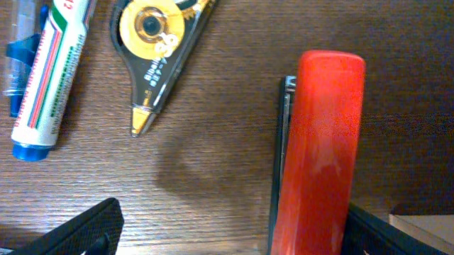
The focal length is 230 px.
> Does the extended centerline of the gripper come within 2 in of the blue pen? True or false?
false
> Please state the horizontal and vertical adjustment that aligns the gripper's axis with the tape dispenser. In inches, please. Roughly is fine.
left 1 and up 2
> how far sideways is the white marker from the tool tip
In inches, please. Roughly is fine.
left 3
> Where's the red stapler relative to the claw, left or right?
right
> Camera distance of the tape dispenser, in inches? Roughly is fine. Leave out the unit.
4
